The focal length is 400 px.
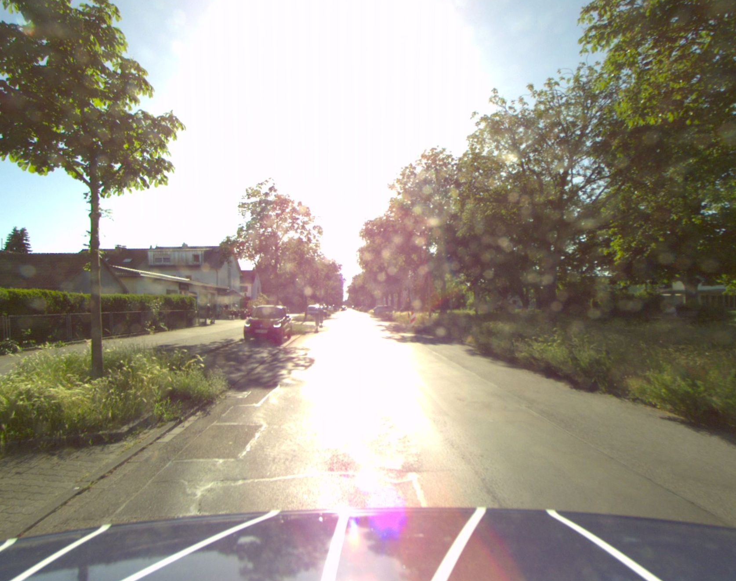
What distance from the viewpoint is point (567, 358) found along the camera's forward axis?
920cm

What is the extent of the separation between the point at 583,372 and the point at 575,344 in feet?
2.01

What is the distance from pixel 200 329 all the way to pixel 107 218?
18.6 meters

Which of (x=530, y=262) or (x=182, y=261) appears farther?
(x=182, y=261)

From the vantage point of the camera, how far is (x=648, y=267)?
71.7 ft

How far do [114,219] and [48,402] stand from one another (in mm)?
3159

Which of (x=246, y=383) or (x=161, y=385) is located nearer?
(x=161, y=385)

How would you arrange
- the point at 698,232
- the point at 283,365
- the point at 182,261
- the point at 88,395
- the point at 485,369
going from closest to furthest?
the point at 88,395, the point at 485,369, the point at 283,365, the point at 698,232, the point at 182,261

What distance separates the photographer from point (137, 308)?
58.8 feet

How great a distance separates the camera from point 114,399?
540 centimetres

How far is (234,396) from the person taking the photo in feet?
24.7

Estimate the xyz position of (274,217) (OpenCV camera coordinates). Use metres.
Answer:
(-4.84, -3.70, 20.34)

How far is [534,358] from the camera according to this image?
932 cm

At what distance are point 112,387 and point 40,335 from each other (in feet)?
29.4

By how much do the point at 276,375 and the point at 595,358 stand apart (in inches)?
280

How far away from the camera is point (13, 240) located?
63.5m

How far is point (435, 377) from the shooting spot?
898 cm

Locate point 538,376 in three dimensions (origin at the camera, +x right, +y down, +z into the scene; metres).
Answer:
(3.89, 2.01, 9.42)

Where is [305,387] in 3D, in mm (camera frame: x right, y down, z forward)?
(-1326, 2004, 8088)

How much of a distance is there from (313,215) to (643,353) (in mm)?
16760

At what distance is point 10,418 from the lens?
14.5ft

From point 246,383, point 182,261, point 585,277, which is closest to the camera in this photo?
point 246,383

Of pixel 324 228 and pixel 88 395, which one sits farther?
pixel 324 228
